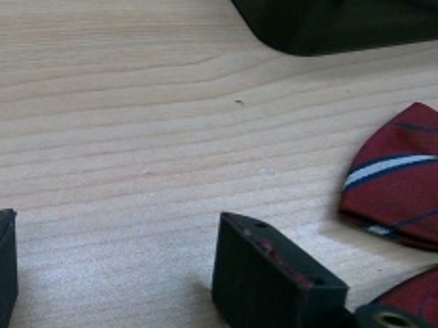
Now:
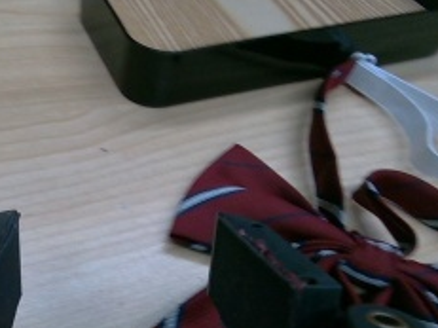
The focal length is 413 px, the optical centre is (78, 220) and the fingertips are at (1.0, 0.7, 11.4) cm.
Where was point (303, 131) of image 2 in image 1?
out of view
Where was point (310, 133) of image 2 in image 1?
out of view
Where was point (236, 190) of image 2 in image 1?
[424, 160]
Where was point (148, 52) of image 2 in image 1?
out of view
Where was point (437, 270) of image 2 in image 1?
out of view
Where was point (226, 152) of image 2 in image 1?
[402, 113]
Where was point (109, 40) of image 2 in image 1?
out of view
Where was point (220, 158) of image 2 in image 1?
[395, 119]
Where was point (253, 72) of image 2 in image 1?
[427, 19]
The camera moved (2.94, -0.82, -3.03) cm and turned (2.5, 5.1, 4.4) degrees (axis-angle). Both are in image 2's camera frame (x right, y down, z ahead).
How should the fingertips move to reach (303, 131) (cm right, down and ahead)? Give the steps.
In image 1: out of view, so can't triangulate
Estimated depth: about 19.3 cm
Right of the camera = (x - centre x) * depth / focal length = (303 - 78) * 19.3 / 413 = 10.5 cm
Down from the camera = (y - centre y) * depth / focal length = (131 - 220) * 19.3 / 413 = -4.2 cm
From the fingertips = (right, down, depth) - fingertips = (10.5, -4.2, 19.3) - (1.0, 0.7, 11.4) = (9.5, -4.9, 7.9) cm
Between the fingers? no
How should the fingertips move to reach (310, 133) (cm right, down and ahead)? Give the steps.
In image 1: out of view, so can't triangulate
Estimated depth: about 18.8 cm
Right of the camera = (x - centre x) * depth / focal length = (310 - 78) * 18.8 / 413 = 10.6 cm
Down from the camera = (y - centre y) * depth / focal length = (133 - 220) * 18.8 / 413 = -4.0 cm
From the fingertips = (right, down, depth) - fingertips = (10.6, -4.0, 18.8) - (1.0, 0.7, 11.4) = (9.6, -4.7, 7.4) cm
Between the fingers? no
